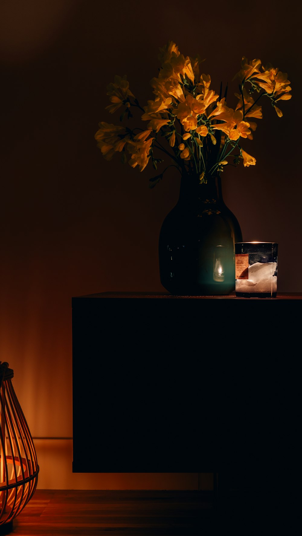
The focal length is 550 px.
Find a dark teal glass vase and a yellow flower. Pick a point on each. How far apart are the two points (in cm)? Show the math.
Dark teal glass vase: pixel (198, 241), depth ≈ 89.6 cm
Yellow flower: pixel (233, 125), depth ≈ 86.7 cm
Difference in the image plane ≈ 19.0 cm
Depth difference = 89.6 − 86.7 = 2.9 cm
Total distance = √(difference in the image plane² + depth difference²) = √(19.0² + 2.9²) = 19.2 cm
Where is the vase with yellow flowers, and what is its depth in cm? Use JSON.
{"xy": [196, 159], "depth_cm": 93.2}
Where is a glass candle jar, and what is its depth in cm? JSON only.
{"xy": [255, 269], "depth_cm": 87.1}
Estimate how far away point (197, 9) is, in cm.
117.0
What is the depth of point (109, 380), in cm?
85.4
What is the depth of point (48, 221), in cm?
120.3
